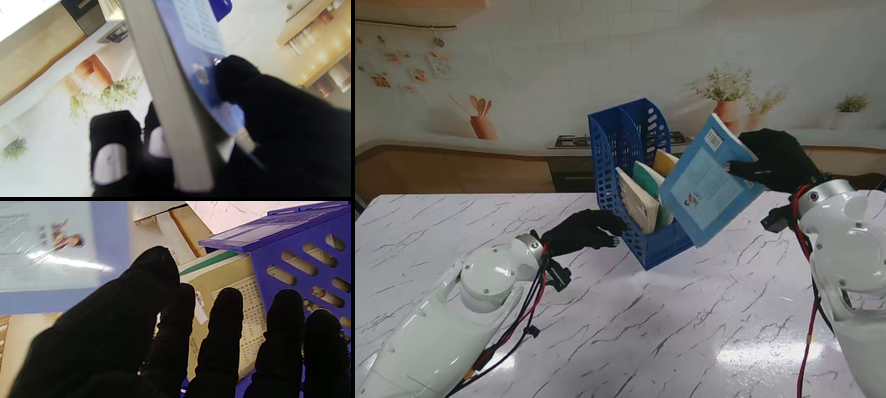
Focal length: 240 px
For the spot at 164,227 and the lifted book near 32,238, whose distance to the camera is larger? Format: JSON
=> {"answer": "spot at 164,227"}
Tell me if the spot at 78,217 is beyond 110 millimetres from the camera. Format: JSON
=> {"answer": true}
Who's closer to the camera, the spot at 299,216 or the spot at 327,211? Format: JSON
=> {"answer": "spot at 327,211"}
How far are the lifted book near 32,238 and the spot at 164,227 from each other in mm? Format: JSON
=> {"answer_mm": 950}
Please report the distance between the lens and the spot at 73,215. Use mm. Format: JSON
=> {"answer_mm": 236}
